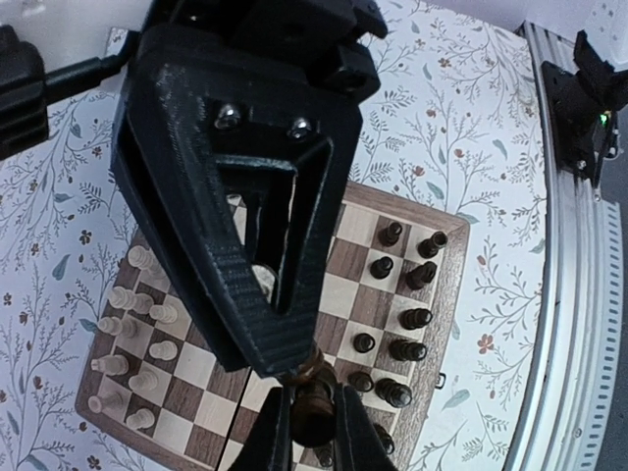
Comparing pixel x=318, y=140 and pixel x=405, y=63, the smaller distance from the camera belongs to pixel x=318, y=140.
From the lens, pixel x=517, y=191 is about 317 mm away.
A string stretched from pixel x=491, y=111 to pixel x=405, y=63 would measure 122 mm.
